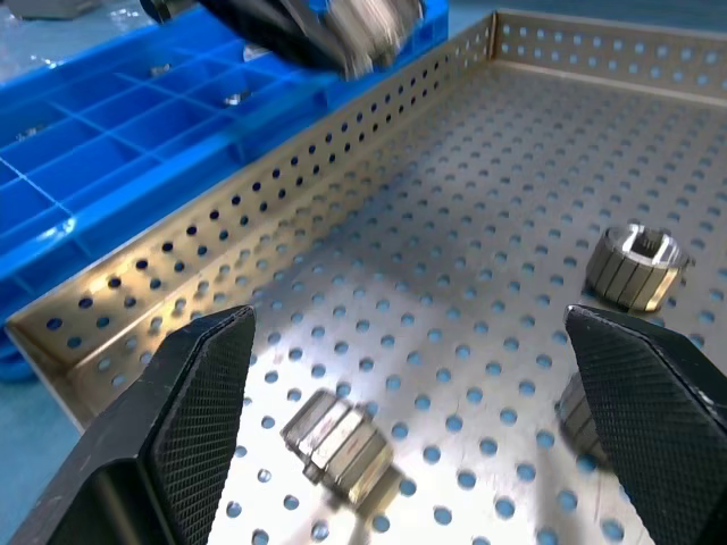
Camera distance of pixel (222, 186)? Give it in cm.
23.1 cm

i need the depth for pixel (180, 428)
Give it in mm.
62 mm

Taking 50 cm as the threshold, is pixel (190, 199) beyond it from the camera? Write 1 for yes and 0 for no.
0

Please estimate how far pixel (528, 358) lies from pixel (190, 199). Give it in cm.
17.8 cm

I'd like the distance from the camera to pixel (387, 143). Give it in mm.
315 mm

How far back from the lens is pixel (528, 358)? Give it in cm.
18.7 cm

